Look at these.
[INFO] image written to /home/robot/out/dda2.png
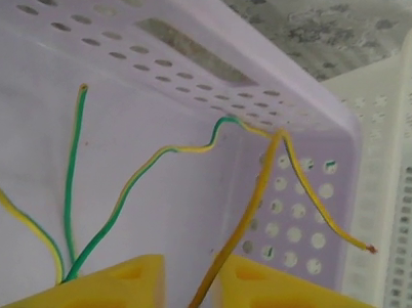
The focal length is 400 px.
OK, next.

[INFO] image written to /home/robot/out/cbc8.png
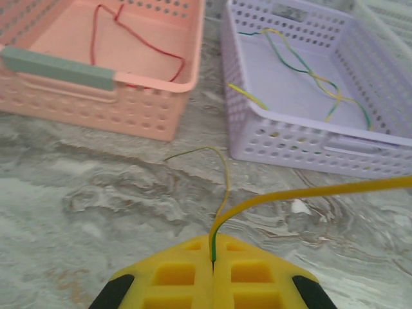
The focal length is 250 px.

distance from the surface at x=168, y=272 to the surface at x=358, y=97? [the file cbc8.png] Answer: roughly 45.5cm
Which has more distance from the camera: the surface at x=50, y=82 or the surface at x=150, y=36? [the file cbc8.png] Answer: The surface at x=150, y=36 is farther.
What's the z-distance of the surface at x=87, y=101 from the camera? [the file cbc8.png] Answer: Roughly 22.5cm.
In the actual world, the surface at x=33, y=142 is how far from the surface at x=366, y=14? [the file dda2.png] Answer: Close to 22.3cm.
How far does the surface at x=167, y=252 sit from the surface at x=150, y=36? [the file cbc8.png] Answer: Around 39.2cm, point to point.
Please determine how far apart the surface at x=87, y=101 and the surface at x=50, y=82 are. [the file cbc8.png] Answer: 3.1cm
